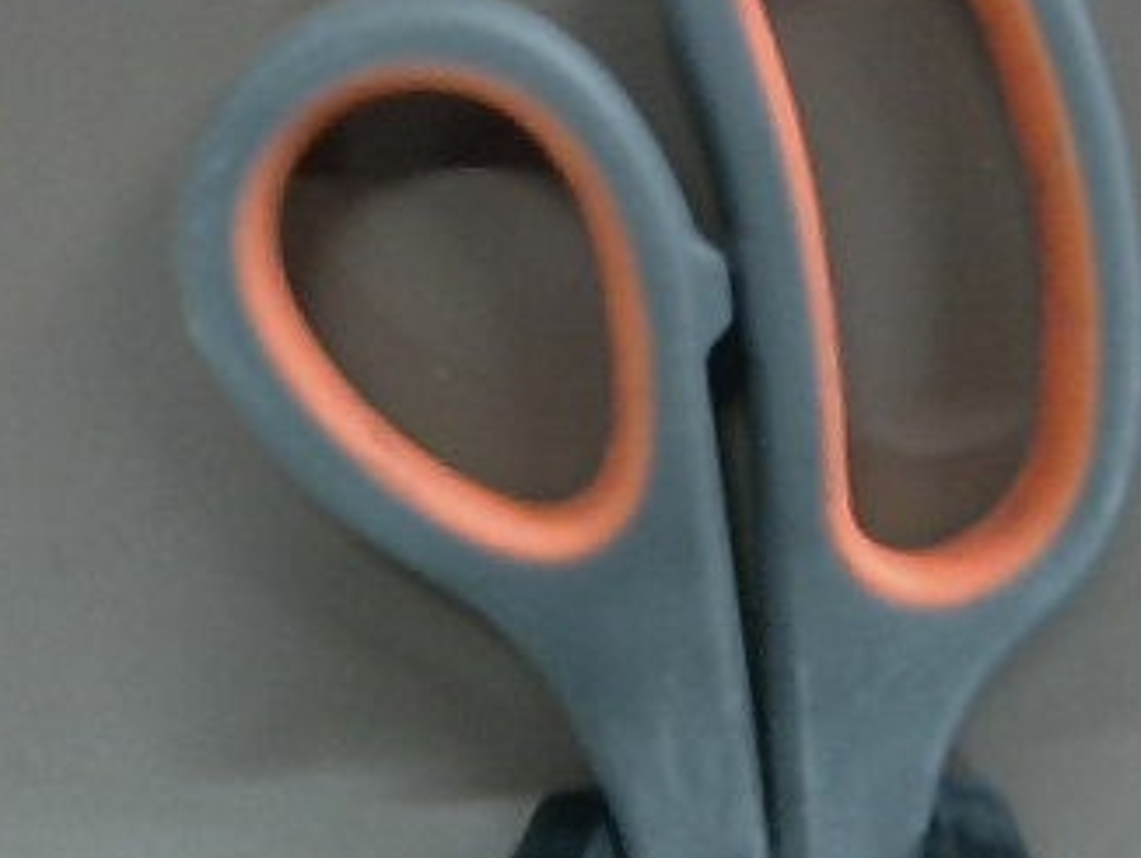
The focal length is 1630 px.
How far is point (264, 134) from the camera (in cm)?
13.4
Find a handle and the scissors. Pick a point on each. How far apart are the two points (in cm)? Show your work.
Handle: pixel (887, 632), depth ≈ 13.8 cm
Scissors: pixel (761, 695), depth ≈ 14.0 cm
Difference across the image ≈ 1.2 cm
Depth difference = 14.0 - 13.8 = 0.2 cm
Straight-line distance = sqrt(difference across the image^2 + depth difference^2) = sqrt(1.2^2 + 0.2^2) = 1.2 cm
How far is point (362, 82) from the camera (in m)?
0.135
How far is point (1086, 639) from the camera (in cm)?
15.2
